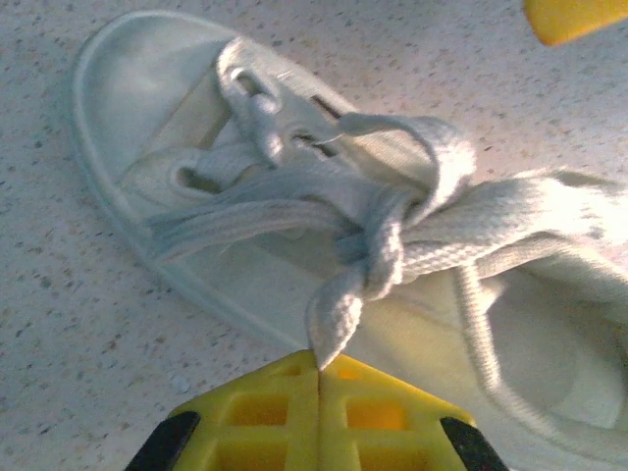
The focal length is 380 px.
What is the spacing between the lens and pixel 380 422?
0.072 m

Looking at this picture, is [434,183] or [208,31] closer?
[434,183]

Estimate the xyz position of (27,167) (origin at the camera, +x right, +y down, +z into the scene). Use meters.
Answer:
(-0.128, -0.030, 0.169)

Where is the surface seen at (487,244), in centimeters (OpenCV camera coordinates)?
(3.9, 0.2, 8.6)

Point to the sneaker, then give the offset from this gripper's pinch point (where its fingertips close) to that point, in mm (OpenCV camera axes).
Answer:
(137, 108), offset (-60, -76, 32)

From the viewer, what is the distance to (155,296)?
0.536ft

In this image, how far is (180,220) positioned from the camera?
119mm

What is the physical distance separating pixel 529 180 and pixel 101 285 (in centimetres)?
16.3

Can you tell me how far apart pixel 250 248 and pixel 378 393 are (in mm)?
68

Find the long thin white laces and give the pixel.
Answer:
(329,329)

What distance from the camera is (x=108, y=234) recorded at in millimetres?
166

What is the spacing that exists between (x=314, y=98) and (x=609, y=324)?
116mm

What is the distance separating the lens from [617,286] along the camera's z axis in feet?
0.340

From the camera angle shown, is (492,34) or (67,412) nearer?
(67,412)

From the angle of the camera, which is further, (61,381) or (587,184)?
(61,381)

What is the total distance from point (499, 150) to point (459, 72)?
0.154 ft

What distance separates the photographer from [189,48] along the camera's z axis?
0.433 feet

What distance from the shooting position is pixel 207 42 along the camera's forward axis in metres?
0.134

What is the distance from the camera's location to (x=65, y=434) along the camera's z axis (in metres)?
0.150
